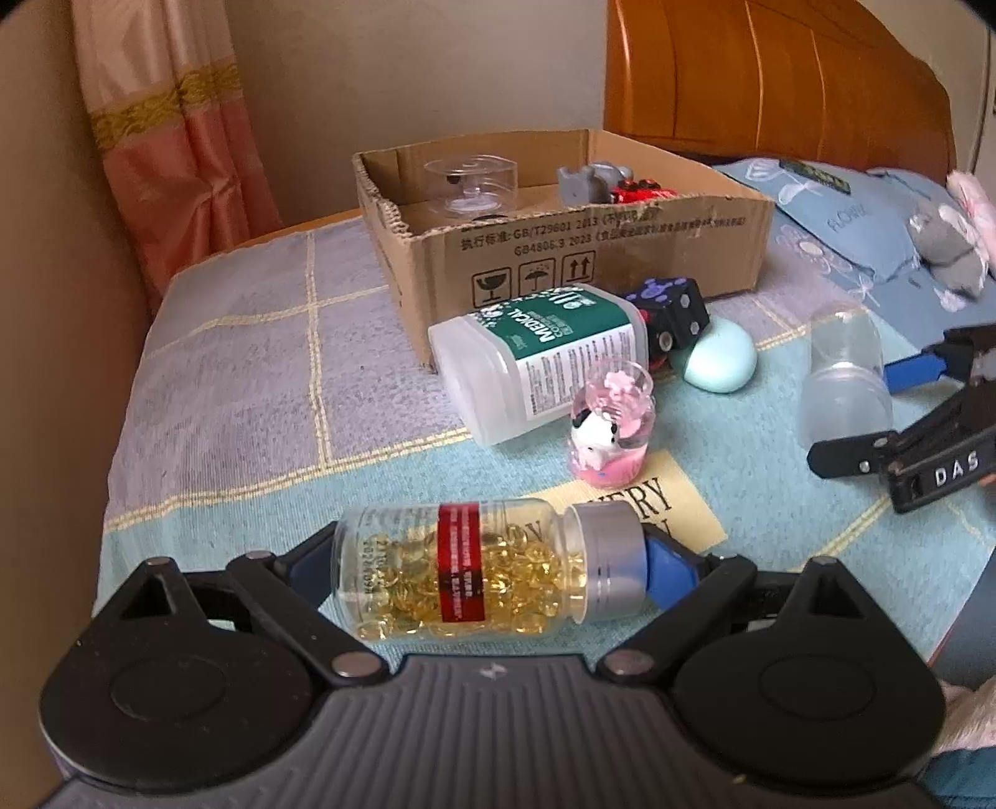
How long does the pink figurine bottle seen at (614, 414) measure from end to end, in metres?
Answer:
0.052 m
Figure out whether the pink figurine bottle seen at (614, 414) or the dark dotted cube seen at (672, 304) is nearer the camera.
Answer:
the pink figurine bottle
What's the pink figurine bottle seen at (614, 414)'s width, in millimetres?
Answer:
31 mm
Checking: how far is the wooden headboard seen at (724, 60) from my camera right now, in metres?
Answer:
0.662 m
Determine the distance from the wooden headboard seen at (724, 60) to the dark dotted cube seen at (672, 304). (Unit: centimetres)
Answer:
92.1 cm
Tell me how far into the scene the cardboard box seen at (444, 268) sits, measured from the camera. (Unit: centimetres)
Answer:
19.8 cm
